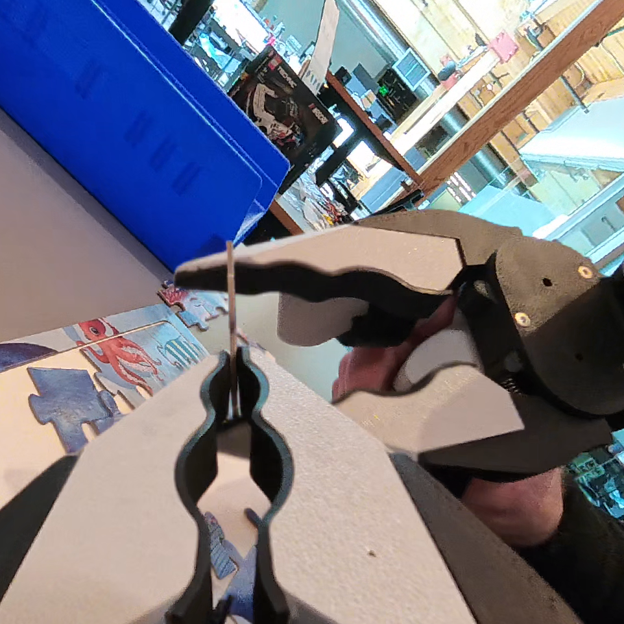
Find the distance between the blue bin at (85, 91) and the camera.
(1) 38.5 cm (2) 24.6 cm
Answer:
1
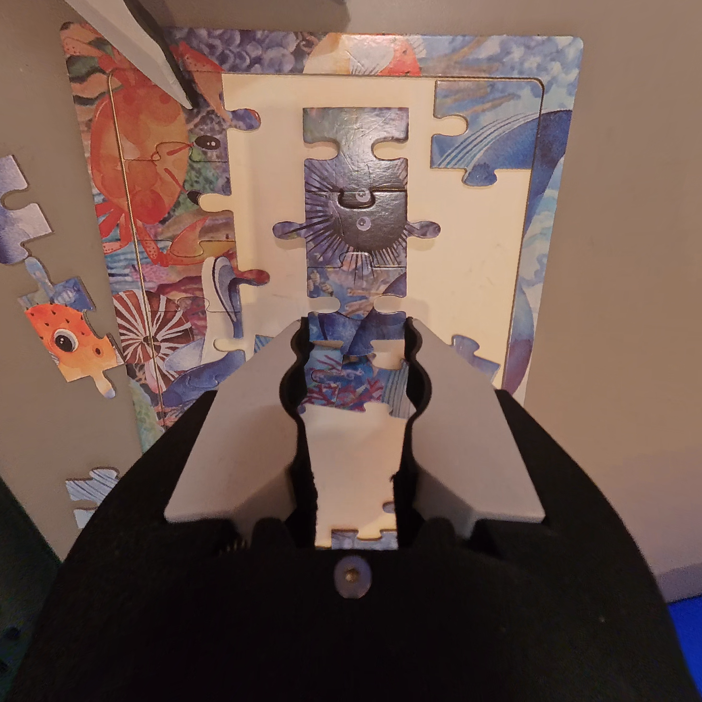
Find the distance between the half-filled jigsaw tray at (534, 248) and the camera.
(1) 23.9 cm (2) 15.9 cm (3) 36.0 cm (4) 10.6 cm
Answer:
2
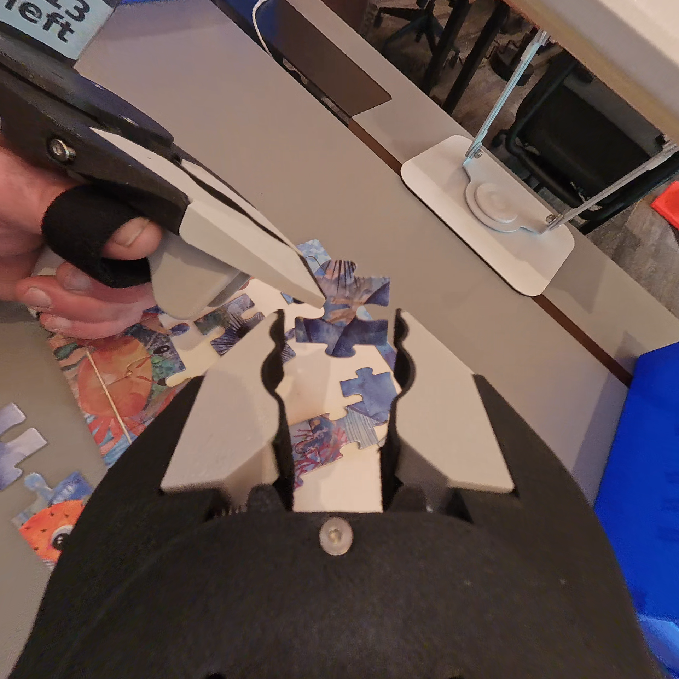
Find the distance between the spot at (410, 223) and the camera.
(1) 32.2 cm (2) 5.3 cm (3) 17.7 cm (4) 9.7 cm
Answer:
1
